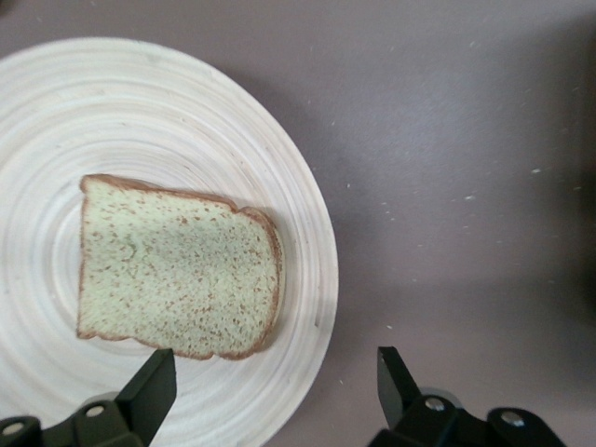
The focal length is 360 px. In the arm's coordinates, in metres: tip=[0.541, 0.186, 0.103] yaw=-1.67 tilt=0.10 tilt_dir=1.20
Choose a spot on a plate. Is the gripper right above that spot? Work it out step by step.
Plate: at (142, 111)
Going straight down, the gripper lands at: (291, 310)
Offset right in the image ≈ -0.097 m
Offset up in the image ≈ 0.128 m
Image right, in the arm's axes = (cos(yaw), sin(yaw)) = (cos(-1.67), sin(-1.67)) = (-0.099, -0.995)
Image up, in the arm's axes = (-sin(yaw), cos(yaw)) = (0.995, -0.099)
Move = offset right × image right + offset up × image up = -0.097 × (-0.099, -0.995) + 0.128 × (0.995, -0.099) = (0.137, 0.084) m
New position = tip + move = (0.541, 0.186) + (0.137, 0.084) = (0.678, 0.270) m
Distance to move = √(0.137² + 0.084²) = 0.161 m
Lined up (within 0.02 m)? 0.161 ≥ 0.02, so no
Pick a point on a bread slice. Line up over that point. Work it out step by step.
Bread slice: at (182, 267)
Going straight down, the gripper lands at: (291, 310)
Offset right in the image ≈ -0.074 m
Offset up in the image ≈ 0.025 m
Image right, in the arm's axes = (cos(yaw), sin(yaw)) = (cos(-1.67), sin(-1.67)) = (-0.099, -0.995)
Image up, in the arm's axes = (-sin(yaw), cos(yaw)) = (0.995, -0.099)
Move = offset right × image right + offset up × image up = -0.074 × (-0.099, -0.995) + 0.025 × (0.995, -0.099) = (0.032, 0.071) m
New position = tip + move = (0.541, 0.186) + (0.032, 0.071) = (0.573, 0.257) m
Distance to move = √(0.032² + 0.071²) = 0.078 m
Already lined up (within 0.02 m)? 0.078 ≥ 0.02, so no
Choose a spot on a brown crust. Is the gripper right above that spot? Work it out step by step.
Brown crust: at (123, 183)
Going straight down, the gripper lands at: (291, 310)
Offset right in the image ≈ -0.114 m
Offset up in the image ≈ 0.081 m
Image right, in the arm's axes = (cos(yaw), sin(yaw)) = (cos(-1.67), sin(-1.67)) = (-0.099, -0.995)
Image up, in the arm's axes = (-sin(yaw), cos(yaw)) = (0.995, -0.099)
Move = offset right × image right + offset up × image up = -0.114 × (-0.099, -0.995) + 0.081 × (0.995, -0.099) = (0.092, 0.105) m
New position = tip + move = (0.541, 0.186) + (0.092, 0.105) = (0.633, 0.291) m
Distance to move = √(0.092² + 0.105²) = 0.140 m
Lined up (within 0.02 m)? 0.140 ≥ 0.02, so no
